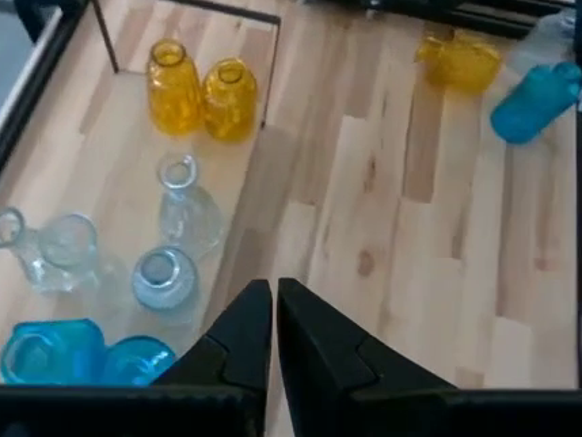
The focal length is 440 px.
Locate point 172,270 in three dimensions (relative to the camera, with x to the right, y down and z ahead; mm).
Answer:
(-94, 41, 339)

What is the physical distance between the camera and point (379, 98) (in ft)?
2.08

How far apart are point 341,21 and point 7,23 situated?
62.87 inches

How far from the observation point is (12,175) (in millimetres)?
518

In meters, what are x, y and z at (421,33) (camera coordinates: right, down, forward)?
(0.192, -0.278, 0.687)

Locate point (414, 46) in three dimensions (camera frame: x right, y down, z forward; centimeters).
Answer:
(17.9, -25.4, 67.6)

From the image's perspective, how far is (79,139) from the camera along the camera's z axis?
54.8cm

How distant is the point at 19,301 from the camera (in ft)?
1.52

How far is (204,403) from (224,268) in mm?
489

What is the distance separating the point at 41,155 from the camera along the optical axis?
1.749 ft

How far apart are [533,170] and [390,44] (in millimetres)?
266

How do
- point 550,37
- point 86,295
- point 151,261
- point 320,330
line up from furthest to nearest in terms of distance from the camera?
point 550,37 → point 86,295 → point 151,261 → point 320,330

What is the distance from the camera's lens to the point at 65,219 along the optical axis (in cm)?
32.6

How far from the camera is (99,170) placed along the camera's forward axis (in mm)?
495

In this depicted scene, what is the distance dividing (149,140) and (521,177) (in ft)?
1.58

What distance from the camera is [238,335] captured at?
0.07 metres

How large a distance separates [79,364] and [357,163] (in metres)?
0.41

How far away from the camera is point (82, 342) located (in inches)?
13.05

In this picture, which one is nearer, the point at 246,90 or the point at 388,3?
the point at 246,90

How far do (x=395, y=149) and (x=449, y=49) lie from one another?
0.15 m

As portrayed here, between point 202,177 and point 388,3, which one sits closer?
point 202,177

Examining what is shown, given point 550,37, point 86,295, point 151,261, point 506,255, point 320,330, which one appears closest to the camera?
point 320,330

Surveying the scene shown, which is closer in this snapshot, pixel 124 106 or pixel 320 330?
pixel 320 330
